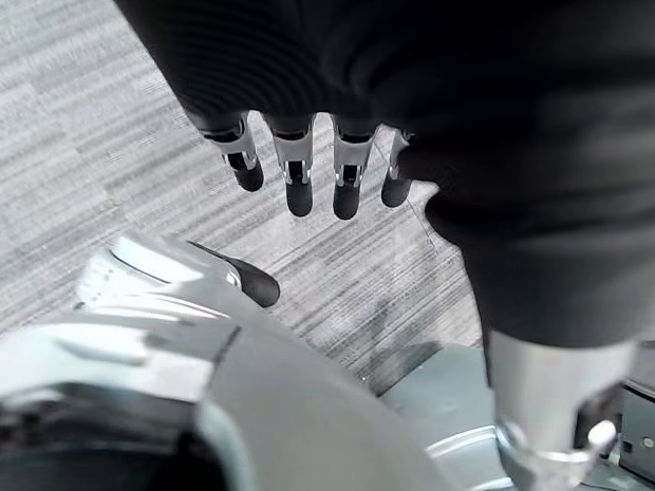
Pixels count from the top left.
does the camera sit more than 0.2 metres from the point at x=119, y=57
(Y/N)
Y
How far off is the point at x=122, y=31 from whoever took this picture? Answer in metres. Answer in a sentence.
It's roughly 0.515 metres from the lens.
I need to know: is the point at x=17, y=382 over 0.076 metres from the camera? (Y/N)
Y
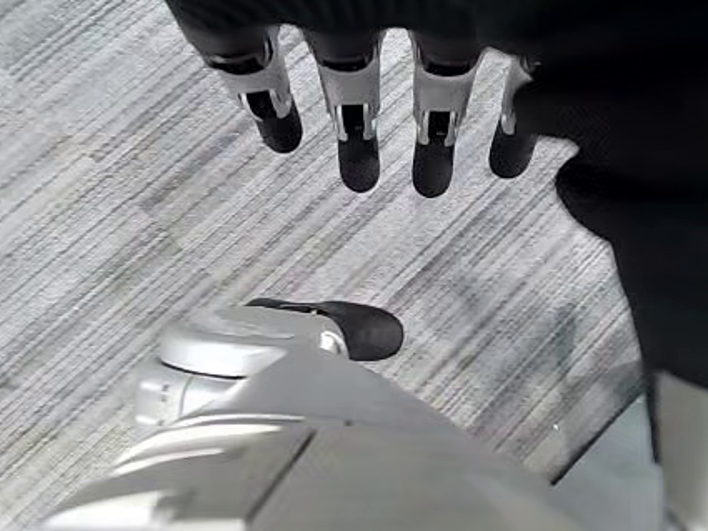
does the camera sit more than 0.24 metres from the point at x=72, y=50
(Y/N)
Y
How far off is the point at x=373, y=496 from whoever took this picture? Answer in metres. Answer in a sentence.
It's roughly 0.112 metres from the lens.
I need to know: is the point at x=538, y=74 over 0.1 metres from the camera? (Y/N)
N
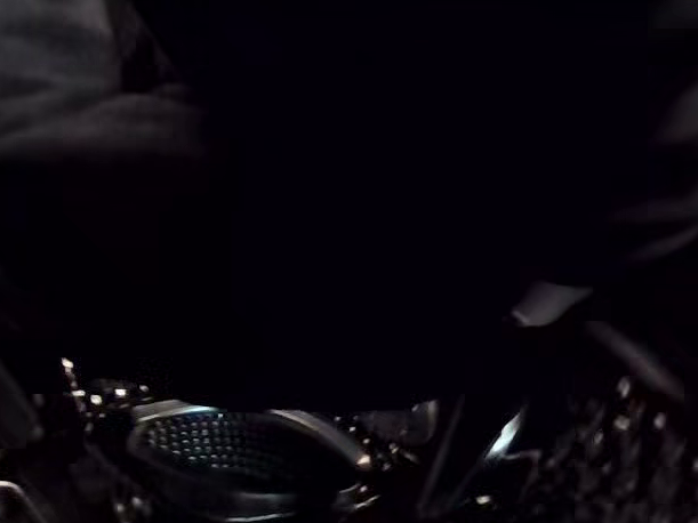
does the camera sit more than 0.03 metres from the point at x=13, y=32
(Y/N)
Y
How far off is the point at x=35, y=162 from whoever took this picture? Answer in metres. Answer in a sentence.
It's roughly 0.080 metres from the lens.
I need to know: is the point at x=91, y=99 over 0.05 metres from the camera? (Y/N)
Y
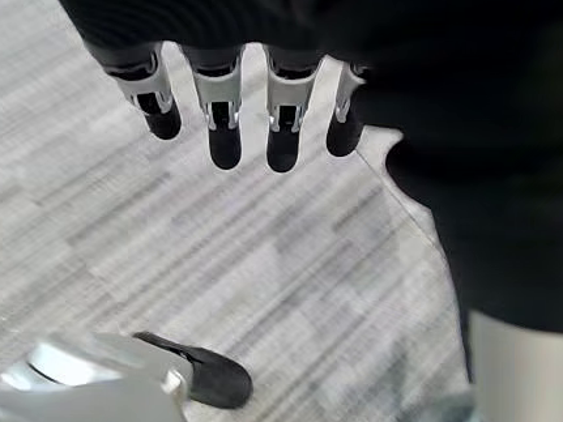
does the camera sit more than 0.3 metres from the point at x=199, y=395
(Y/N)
Y
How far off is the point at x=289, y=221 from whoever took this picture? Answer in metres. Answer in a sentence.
It's roughly 0.593 metres from the lens.
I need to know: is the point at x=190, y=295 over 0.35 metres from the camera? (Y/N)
Y
